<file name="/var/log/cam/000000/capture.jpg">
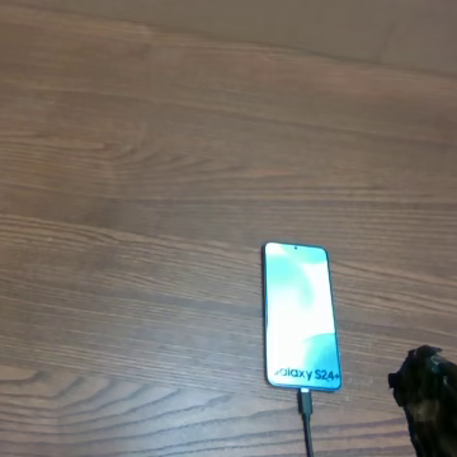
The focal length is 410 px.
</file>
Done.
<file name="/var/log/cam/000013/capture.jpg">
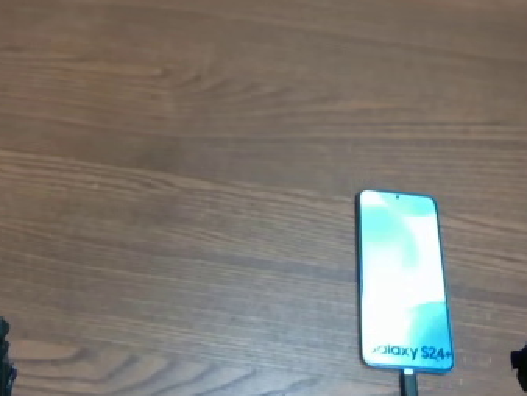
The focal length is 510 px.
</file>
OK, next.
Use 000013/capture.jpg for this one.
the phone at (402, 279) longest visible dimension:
15 cm
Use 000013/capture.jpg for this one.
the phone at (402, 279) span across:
8 cm
